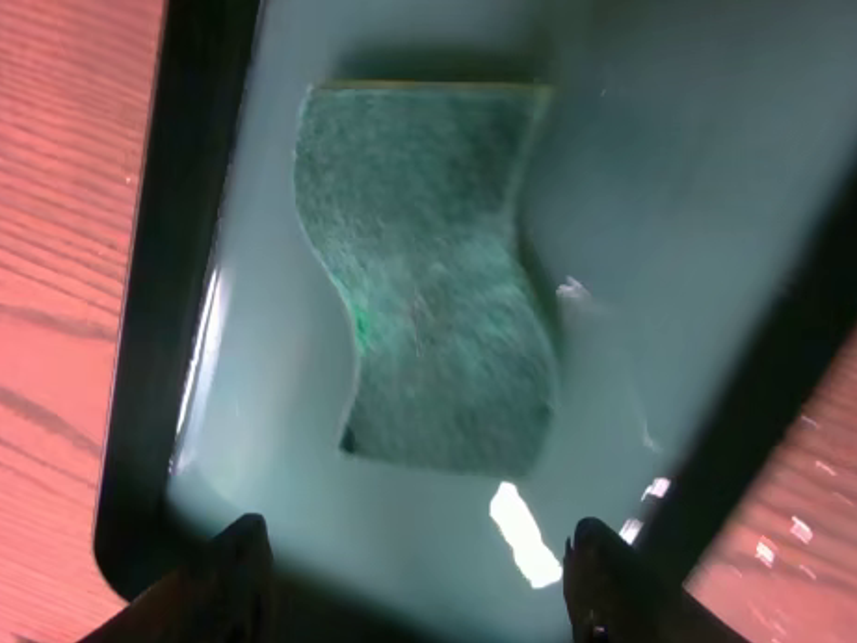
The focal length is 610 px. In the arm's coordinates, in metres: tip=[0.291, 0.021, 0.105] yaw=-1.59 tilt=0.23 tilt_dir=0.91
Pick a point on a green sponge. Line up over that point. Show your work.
Green sponge: pixel (434, 277)
Where the gripper would land: (471, 358)
Gap right in the picture ≈ -0.011 m
Gap up in the picture ≈ 0.024 m
Picture right, in the arm's axes = (cos(yaw), sin(yaw)) = (cos(-1.59), sin(-1.59)) = (-0.019, -1.000)
Picture up, in the arm's axes = (-sin(yaw), cos(yaw)) = (1.000, -0.019)
Move = gap right × picture right + gap up × picture up = -0.011 × (-0.019, -1.000) + 0.024 × (1.000, -0.019) = (0.024, 0.011) m
Goal = tip + move = (0.291, 0.021) + (0.024, 0.011) = (0.315, 0.032) m
Length of the move = √(0.024² + 0.011²) = 0.026 m
Lined up already (within 0.02 m)? 0.026 ≥ 0.02, so no
